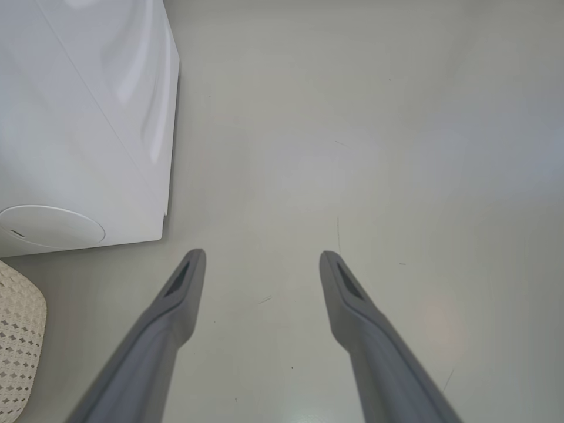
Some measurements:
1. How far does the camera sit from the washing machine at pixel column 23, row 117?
The depth is 18.1 cm.
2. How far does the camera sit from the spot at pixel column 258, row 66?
The depth is 57.6 cm.
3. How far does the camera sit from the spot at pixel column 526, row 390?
The depth is 28.1 cm.
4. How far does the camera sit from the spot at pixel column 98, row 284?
The depth is 34.8 cm.
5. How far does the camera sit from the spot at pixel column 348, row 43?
The depth is 60.4 cm.
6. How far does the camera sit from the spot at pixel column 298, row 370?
The depth is 29.5 cm.
